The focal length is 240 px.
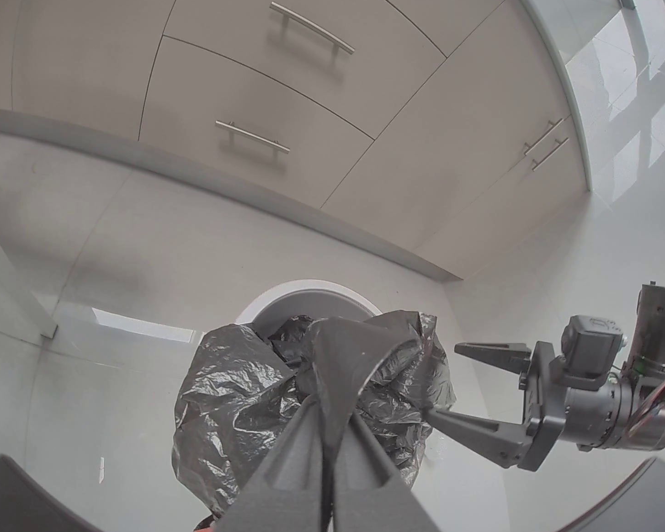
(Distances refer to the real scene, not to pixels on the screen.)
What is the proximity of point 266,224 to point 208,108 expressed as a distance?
12.96 inches

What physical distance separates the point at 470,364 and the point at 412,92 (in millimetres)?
988

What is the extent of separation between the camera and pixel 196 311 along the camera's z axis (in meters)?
0.391

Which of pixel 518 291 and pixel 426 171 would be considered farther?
pixel 518 291

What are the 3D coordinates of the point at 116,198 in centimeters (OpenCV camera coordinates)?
(-47.5, -15.7, 39.6)

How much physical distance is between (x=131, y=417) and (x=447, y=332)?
39.57 inches

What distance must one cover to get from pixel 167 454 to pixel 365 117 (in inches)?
26.46

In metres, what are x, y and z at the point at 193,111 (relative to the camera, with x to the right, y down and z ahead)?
(-0.262, -0.297, 0.363)

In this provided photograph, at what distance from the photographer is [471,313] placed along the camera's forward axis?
37.34 inches

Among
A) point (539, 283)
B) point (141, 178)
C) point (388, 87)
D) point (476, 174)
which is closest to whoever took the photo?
point (388, 87)

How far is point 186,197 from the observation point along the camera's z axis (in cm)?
51.9

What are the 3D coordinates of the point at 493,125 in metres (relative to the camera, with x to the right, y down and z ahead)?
(0.385, -0.336, 0.455)

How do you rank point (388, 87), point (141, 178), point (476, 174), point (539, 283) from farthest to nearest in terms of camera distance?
point (539, 283), point (476, 174), point (141, 178), point (388, 87)

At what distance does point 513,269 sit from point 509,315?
0.615 feet

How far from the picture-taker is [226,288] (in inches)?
17.98

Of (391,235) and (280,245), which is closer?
(280,245)

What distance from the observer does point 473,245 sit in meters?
0.826

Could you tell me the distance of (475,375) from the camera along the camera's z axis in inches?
33.00

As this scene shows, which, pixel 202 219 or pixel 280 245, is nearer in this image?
pixel 202 219

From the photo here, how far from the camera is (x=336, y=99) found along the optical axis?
398 millimetres

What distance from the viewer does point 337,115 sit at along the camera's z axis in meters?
0.428

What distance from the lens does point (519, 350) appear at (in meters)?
0.183

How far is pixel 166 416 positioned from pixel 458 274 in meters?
1.106
